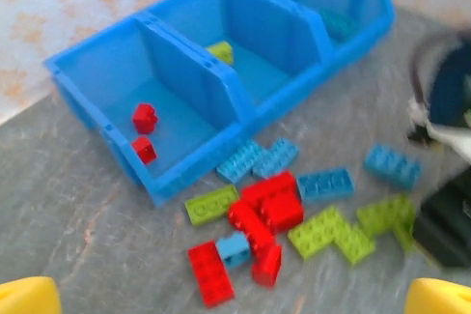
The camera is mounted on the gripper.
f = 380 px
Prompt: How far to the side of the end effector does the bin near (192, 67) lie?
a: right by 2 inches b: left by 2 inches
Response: b

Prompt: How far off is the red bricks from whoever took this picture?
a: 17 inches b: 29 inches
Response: a

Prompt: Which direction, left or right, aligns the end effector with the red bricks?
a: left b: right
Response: b

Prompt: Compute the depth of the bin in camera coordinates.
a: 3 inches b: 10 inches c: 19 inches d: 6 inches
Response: c

